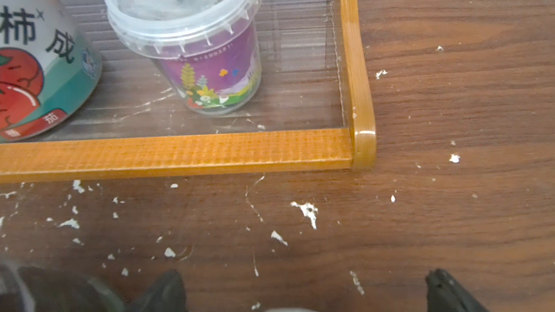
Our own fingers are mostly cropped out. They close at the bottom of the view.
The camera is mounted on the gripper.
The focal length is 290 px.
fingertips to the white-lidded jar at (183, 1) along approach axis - 80 mm
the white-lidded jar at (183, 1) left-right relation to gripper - left
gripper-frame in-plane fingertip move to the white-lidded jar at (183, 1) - left: 56 mm, up: 75 mm
